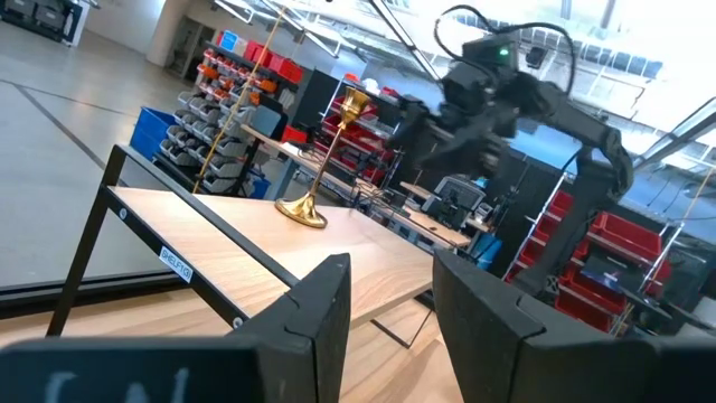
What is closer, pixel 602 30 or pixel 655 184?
pixel 602 30

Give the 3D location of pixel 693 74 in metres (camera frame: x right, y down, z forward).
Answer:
(2.783, -1.091, 3.007)

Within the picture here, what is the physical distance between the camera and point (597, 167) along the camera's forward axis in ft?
2.162

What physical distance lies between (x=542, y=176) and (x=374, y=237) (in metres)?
4.288

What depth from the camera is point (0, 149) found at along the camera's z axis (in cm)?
230.1

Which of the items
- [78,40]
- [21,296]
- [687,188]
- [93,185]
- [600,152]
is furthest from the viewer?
[78,40]

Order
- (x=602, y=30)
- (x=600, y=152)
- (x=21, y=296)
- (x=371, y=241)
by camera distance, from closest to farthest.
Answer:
(x=21, y=296)
(x=371, y=241)
(x=600, y=152)
(x=602, y=30)

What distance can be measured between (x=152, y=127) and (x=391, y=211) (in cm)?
258.6

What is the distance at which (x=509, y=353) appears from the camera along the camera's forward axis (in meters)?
0.061

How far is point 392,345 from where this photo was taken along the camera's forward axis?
0.544 m

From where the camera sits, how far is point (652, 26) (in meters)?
2.887

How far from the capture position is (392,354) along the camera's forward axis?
521mm

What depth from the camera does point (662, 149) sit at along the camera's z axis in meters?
3.432

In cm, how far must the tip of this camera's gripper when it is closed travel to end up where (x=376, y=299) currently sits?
20.0

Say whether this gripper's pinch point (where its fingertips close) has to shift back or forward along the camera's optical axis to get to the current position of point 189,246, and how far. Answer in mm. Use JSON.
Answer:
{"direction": "forward", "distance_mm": 130}

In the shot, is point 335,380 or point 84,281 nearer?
point 335,380

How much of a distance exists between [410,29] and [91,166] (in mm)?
3548

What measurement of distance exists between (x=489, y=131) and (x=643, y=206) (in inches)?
173.08

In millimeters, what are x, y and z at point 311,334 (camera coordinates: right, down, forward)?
(-8, 21, 60)

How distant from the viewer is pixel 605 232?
3.670 m

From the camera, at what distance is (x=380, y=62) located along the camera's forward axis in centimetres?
504.3

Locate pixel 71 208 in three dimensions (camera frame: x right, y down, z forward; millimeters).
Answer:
(-1669, 23, 2063)

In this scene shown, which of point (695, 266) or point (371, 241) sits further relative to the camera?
point (695, 266)

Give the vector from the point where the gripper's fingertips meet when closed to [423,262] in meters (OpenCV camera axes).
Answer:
(0.077, 0.061, 0.393)

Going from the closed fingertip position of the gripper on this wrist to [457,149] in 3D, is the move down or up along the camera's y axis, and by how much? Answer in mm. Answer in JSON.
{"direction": "up", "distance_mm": 89}

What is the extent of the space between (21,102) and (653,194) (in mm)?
6211

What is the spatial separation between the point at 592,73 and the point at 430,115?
4071 mm
